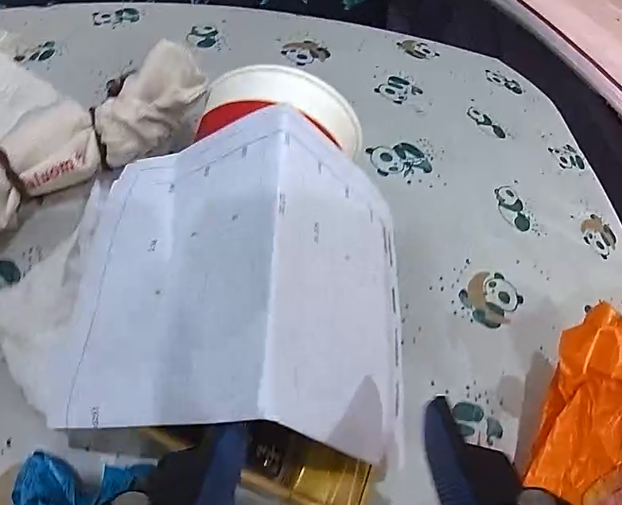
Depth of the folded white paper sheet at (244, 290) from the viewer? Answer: That's 125 mm.
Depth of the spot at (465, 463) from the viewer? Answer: That's 89 mm.
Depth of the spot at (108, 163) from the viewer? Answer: That's 213 mm.
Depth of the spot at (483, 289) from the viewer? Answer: That's 226 mm.
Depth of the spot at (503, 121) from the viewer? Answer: That's 326 mm.
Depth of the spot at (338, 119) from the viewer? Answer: That's 190 mm.
